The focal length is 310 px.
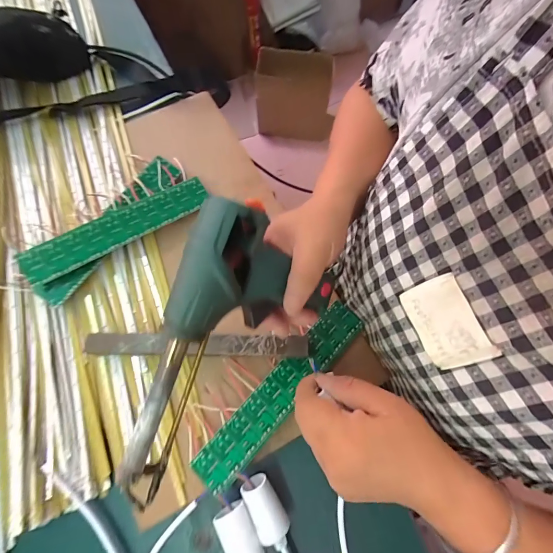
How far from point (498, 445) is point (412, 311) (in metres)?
0.098

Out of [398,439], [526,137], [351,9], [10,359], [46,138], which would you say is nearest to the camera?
[526,137]

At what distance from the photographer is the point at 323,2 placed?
970 millimetres

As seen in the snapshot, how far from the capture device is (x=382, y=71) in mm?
281

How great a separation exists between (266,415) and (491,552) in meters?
0.177

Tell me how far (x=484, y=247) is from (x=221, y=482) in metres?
0.274

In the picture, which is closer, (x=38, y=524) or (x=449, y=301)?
(x=449, y=301)

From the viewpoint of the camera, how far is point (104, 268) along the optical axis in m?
0.344

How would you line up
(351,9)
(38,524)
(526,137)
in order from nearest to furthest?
(526,137), (38,524), (351,9)

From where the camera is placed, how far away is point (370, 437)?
0.668 feet

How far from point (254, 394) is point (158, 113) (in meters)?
0.377

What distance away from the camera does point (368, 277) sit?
0.258 m

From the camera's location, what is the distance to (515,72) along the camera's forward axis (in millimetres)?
168

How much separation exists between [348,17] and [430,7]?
1.081 meters

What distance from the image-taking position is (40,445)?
11.07 inches

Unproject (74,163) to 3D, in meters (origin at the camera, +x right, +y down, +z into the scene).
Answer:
(-0.254, -0.142, 0.390)

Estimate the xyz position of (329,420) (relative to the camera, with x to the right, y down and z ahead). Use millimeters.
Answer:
(36, 98, 211)

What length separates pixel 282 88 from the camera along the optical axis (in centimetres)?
106.5

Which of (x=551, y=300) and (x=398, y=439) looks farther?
(x=398, y=439)

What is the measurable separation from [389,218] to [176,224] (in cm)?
23.5

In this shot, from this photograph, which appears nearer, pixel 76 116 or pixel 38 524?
pixel 38 524

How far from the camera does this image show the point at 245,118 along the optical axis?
1.251m

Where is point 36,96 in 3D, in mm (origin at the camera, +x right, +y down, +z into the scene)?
(-330, -247, 425)
